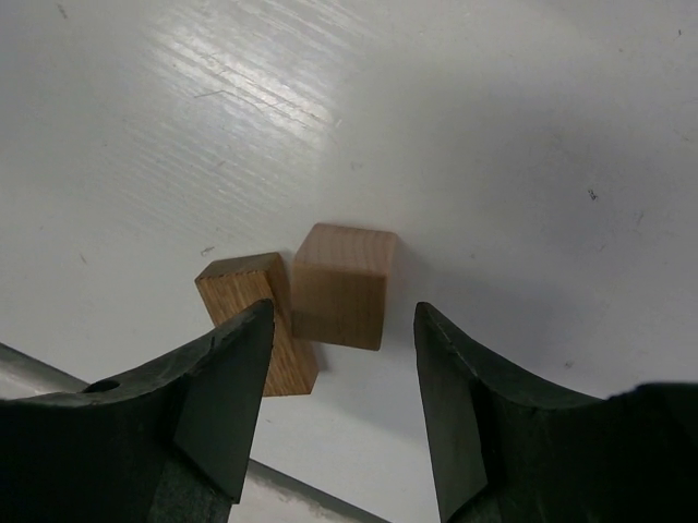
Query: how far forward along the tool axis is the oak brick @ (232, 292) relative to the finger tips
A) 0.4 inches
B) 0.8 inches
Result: A
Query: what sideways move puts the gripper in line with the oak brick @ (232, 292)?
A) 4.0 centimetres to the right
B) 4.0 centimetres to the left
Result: B
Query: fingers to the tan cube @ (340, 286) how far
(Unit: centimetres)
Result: 2.2 centimetres
